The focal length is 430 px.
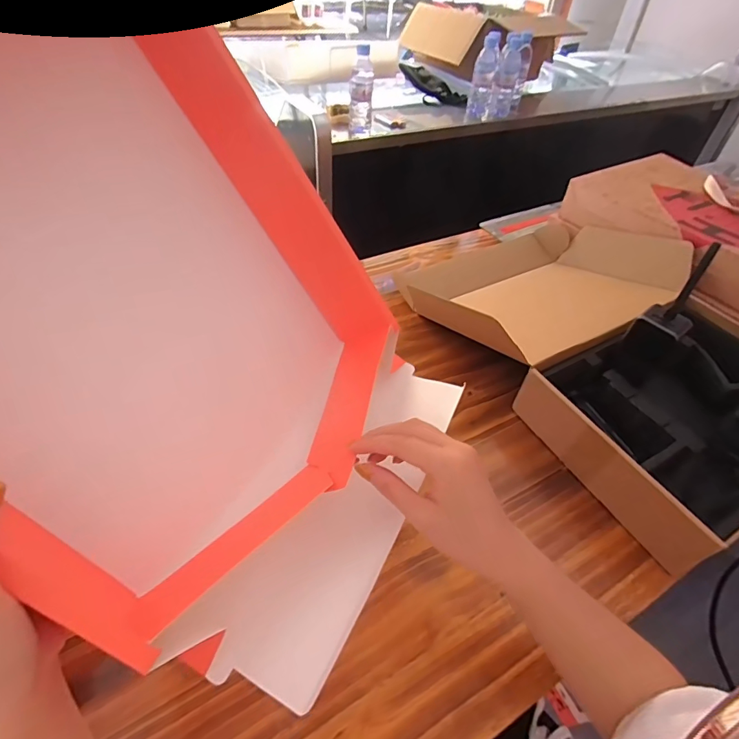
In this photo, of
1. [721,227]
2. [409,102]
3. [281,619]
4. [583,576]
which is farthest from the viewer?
[409,102]

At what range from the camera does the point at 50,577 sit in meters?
0.22

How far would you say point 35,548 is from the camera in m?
0.23

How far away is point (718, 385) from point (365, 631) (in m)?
0.56

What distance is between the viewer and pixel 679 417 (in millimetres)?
543

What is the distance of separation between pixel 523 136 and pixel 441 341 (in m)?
1.71

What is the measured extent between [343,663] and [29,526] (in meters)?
0.29

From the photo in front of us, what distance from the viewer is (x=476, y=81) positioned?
1215 mm

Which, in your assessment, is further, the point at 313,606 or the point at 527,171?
the point at 527,171

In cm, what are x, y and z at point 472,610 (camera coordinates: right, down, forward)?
(10.4, 24.3, 43.4)

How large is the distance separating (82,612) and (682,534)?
1.691 feet

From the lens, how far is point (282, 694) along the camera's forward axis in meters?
0.27

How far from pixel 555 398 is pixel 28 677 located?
512 mm

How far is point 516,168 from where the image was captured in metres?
2.04

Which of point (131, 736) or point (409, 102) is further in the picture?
point (409, 102)

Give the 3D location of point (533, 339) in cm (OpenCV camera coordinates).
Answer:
(24.1, -4.4, 63.3)

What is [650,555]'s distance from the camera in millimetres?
481

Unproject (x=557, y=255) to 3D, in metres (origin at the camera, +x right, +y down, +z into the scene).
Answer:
(0.374, -0.227, 0.859)

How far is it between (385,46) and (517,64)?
46.8cm

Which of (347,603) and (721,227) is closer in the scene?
(347,603)

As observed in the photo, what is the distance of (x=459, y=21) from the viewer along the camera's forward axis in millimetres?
1368

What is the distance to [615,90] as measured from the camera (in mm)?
2149

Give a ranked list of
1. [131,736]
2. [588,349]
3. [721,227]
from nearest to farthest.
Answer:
[131,736] → [588,349] → [721,227]
